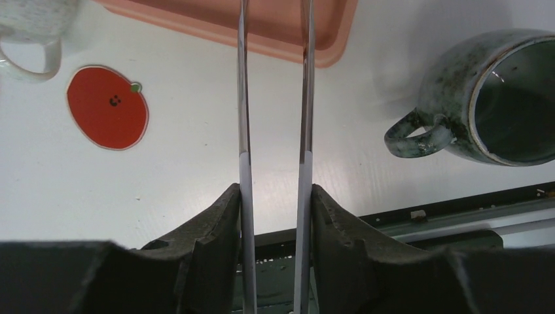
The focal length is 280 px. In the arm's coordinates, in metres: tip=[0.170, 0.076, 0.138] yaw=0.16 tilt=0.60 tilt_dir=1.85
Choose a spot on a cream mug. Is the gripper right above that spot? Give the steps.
Cream mug: pixel (35, 19)
Going straight down, the gripper lands at: (288, 133)
Gap right in the image ≈ -0.195 m
Gap up in the image ≈ 0.097 m
Image right, in the arm's axes = (cos(yaw), sin(yaw)) = (cos(0.16), sin(0.16)) = (0.987, 0.159)
Image up, in the arm's axes = (-sin(yaw), cos(yaw)) = (-0.159, 0.987)
Move = gap right · image right + gap up · image up = -0.195 · (0.987, 0.159) + 0.097 · (-0.159, 0.987) = (-0.208, 0.065) m
Target = tip + move = (0.170, 0.076) + (-0.208, 0.065) = (-0.038, 0.141) m
Length of the move = √((-0.208)² + 0.065²) = 0.218 m
Lined up (within 0.02 m)? 0.218 ≥ 0.02, so no
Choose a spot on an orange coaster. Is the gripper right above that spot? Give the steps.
Orange coaster: pixel (108, 108)
Going straight down, the gripper lands at: (288, 133)
Gap right in the image ≈ -0.183 m
Gap up in the image ≈ 0.022 m
Image right, in the arm's axes = (cos(yaw), sin(yaw)) = (cos(0.16), sin(0.16)) = (0.987, 0.159)
Image up, in the arm's axes = (-sin(yaw), cos(yaw)) = (-0.159, 0.987)
Move = gap right · image right + gap up · image up = -0.183 · (0.987, 0.159) + 0.022 · (-0.159, 0.987) = (-0.184, -0.007) m
Target = tip + move = (0.170, 0.076) + (-0.184, -0.007) = (-0.014, 0.069) m
Length of the move = √((-0.184)² + (-0.007)²) = 0.184 m
Lined up (within 0.02 m)? 0.184 ≥ 0.02, so no
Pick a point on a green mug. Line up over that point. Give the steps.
Green mug: pixel (484, 111)
Going straight down, the gripper lands at: (288, 133)
Gap right in the image ≈ 0.175 m
Gap up in the image ≈ 0.026 m
Image right, in the arm's axes = (cos(yaw), sin(yaw)) = (cos(0.16), sin(0.16)) = (0.987, 0.159)
Image up, in the arm's axes = (-sin(yaw), cos(yaw)) = (-0.159, 0.987)
Move = gap right · image right + gap up · image up = 0.175 · (0.987, 0.159) + 0.026 · (-0.159, 0.987) = (0.169, 0.053) m
Target = tip + move = (0.170, 0.076) + (0.169, 0.053) = (0.339, 0.129) m
Length of the move = √(0.169² + 0.053²) = 0.177 m
Lined up before the move (within 0.02 m)? 0.177 ≥ 0.02, so no
